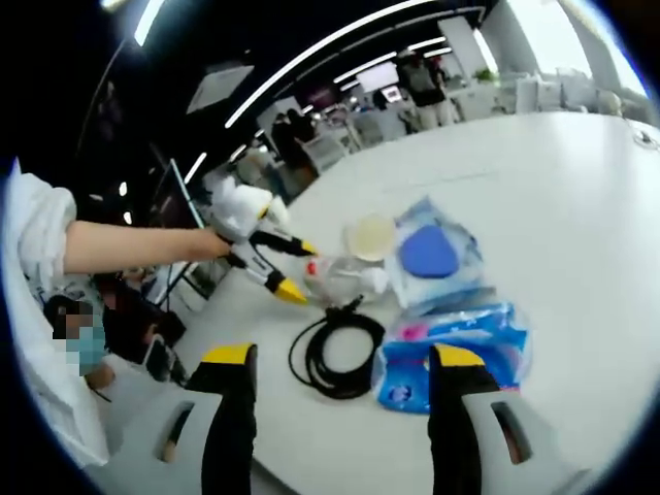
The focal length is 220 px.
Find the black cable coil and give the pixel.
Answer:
[335,351]

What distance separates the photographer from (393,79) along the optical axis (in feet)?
8.068

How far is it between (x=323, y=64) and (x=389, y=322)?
539.1 cm

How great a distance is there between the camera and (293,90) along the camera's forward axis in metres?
3.892

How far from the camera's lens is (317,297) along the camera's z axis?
0.334 m

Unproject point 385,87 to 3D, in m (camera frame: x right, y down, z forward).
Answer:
(0.671, -2.491, 2.579)

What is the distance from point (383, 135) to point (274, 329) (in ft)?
9.999

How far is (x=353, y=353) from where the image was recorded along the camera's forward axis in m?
0.229

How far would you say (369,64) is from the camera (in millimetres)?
3420

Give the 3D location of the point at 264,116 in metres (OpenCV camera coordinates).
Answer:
(-1.785, -3.175, 4.187)

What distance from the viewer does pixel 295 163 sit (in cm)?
337.0

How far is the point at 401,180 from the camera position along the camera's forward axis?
1.753 ft

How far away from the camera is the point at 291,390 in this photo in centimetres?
22.2

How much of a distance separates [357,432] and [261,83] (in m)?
5.019

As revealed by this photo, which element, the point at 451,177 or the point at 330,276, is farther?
the point at 451,177

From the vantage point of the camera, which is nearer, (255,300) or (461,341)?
(461,341)

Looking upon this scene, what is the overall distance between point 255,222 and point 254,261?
0.057 m

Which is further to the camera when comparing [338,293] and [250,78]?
[250,78]
